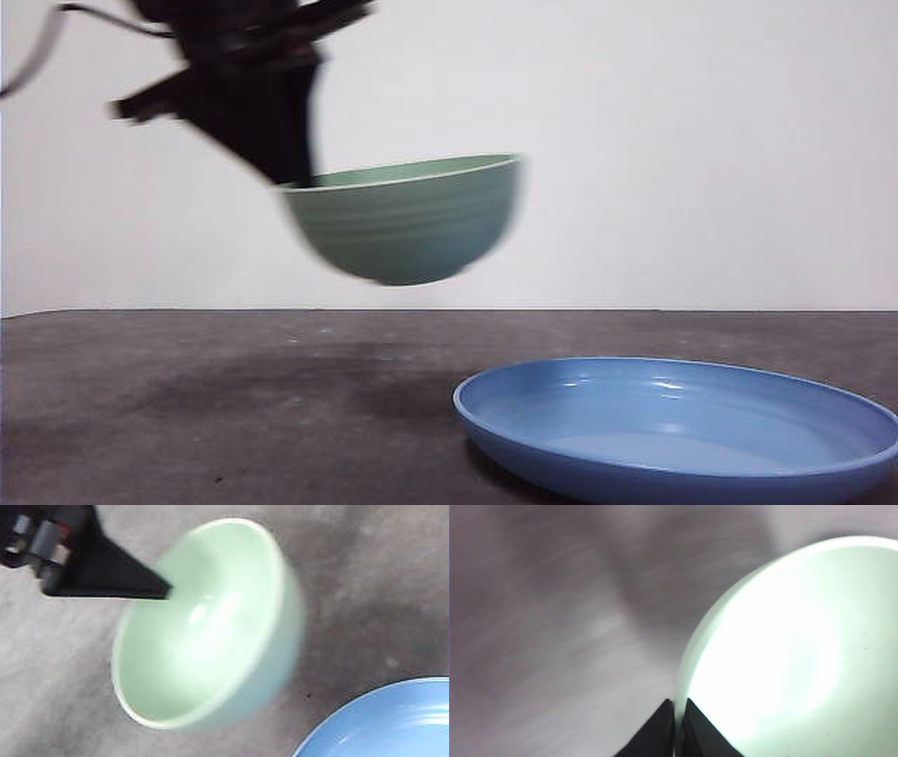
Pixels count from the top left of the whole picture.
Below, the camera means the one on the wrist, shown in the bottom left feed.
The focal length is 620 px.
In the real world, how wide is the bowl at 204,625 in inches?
About 5.3 inches.
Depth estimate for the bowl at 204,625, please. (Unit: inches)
About 17.0 inches.
